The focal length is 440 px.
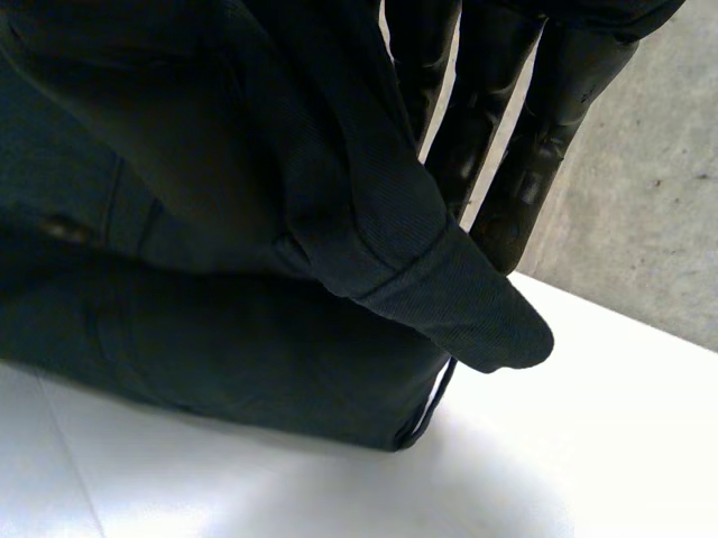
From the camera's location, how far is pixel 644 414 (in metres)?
0.27

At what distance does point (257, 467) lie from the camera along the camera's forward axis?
16.4cm

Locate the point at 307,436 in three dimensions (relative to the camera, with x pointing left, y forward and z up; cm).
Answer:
(2.0, 18.5, -7.2)

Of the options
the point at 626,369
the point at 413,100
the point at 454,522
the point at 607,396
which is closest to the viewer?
the point at 413,100

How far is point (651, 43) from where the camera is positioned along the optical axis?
48.0 cm

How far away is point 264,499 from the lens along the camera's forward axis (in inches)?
6.00

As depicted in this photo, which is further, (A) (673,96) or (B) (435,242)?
(A) (673,96)

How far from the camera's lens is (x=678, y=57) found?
464mm

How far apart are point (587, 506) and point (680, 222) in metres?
0.41

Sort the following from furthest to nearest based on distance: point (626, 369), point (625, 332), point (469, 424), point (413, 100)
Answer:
point (625, 332), point (626, 369), point (469, 424), point (413, 100)

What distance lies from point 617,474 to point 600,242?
0.38 meters

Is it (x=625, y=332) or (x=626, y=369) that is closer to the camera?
(x=626, y=369)

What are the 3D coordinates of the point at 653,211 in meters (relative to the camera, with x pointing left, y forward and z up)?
(-0.332, 0.488, 0.060)

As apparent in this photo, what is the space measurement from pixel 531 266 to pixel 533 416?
38.5cm

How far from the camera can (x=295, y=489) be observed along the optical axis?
0.16m

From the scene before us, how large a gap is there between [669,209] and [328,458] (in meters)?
0.48

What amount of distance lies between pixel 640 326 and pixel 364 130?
0.51 meters

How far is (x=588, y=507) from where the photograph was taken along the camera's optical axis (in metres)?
0.18

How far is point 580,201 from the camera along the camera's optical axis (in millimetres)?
540

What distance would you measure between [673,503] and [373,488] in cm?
14.1

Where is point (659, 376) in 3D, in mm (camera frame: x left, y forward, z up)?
(-238, 343, -87)

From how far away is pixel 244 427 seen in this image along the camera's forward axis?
7.17 inches
